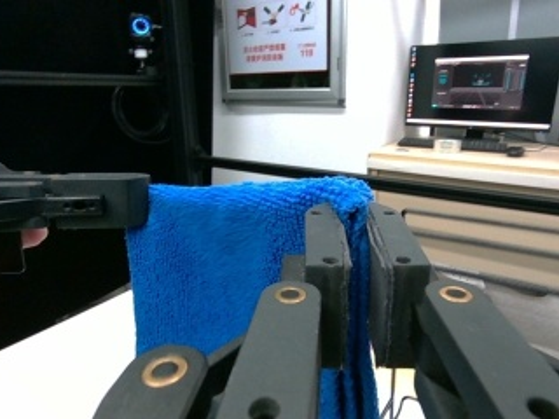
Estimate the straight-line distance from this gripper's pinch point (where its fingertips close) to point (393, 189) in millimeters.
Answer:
1122

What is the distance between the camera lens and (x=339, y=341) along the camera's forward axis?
78 mm

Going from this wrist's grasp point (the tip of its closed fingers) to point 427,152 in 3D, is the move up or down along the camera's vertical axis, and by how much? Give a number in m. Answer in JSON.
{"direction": "up", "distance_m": 0.231}

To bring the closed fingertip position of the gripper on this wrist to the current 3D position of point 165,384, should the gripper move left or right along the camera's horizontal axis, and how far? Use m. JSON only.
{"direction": "left", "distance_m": 0.036}

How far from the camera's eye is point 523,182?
3.825 ft

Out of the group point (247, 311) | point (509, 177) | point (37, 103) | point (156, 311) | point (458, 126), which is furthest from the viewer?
point (458, 126)

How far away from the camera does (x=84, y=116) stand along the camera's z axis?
4.819 ft

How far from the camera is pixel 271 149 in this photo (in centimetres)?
177.4

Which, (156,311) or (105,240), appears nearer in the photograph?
(156,311)

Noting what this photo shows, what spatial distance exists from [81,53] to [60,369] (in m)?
1.228

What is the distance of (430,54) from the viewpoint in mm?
1657

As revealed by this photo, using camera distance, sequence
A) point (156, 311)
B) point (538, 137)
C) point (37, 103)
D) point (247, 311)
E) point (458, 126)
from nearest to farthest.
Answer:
1. point (247, 311)
2. point (156, 311)
3. point (37, 103)
4. point (538, 137)
5. point (458, 126)

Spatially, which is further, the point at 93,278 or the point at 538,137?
the point at 93,278

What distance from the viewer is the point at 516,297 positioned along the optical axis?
5.732 ft

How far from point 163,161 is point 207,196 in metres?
1.682

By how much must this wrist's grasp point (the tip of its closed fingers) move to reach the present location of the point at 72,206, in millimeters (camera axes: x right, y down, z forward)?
(-113, -8, 70)

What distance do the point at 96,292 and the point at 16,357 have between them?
127.4 cm

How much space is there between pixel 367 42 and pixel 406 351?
1.531 m

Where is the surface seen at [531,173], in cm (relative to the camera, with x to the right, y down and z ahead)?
(81.9, -11.6, 115.3)

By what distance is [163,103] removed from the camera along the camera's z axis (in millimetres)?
1658

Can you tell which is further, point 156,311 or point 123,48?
point 123,48

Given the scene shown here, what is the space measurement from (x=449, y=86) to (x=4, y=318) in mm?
2010

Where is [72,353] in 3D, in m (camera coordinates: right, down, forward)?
(-0.295, 0.207, 0.573)

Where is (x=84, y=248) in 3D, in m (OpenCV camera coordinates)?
(-0.814, 0.166, 1.679)

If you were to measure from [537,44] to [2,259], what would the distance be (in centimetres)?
178.6

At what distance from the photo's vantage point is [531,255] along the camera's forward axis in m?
1.249

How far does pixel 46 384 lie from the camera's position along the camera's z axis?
0.514 meters
